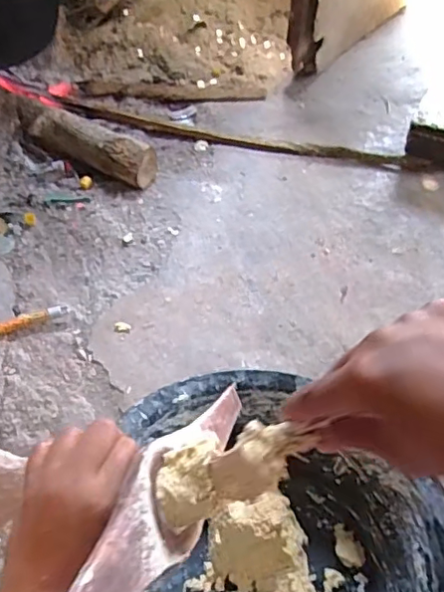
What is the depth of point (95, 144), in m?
1.296
